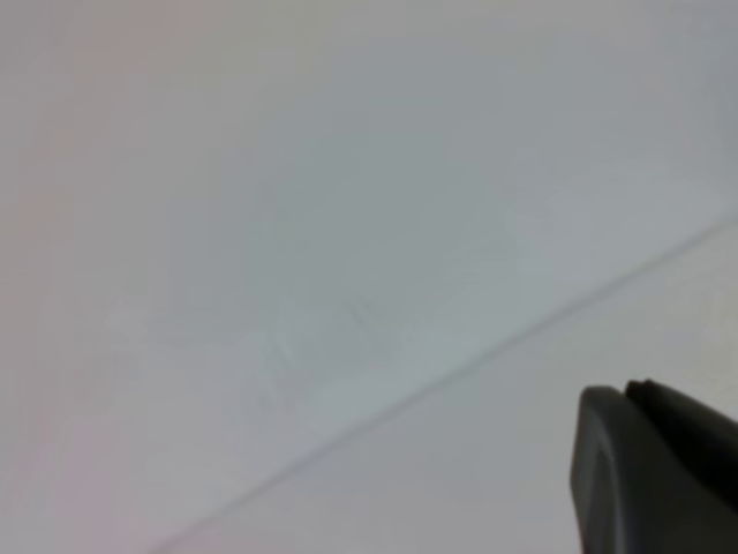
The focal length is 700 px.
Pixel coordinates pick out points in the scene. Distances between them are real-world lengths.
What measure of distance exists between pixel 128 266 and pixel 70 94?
12.8cm

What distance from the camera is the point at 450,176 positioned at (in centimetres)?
55.1

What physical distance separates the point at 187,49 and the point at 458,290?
28.7 cm

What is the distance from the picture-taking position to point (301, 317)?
22.81 inches

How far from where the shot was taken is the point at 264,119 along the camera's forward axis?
500mm

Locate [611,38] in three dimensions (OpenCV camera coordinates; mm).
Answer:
(191, -193, 528)

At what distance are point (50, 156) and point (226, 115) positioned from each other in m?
0.122

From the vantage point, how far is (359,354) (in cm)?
60.8

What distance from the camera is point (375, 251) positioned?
1.858ft

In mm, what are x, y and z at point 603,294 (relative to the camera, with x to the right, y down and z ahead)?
(223, -2, 637)

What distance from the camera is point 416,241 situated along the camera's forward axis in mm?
571

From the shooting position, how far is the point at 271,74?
487 millimetres

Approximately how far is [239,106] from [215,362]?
21.0 centimetres

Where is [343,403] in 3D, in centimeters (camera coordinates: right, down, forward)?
(-1.2, 9.5, 62.7)

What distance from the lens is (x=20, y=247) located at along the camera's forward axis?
19.92 inches

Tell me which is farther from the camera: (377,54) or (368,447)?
(368,447)

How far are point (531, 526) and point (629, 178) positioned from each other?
0.976 ft

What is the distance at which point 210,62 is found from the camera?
475mm

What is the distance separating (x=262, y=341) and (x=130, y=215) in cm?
14.6
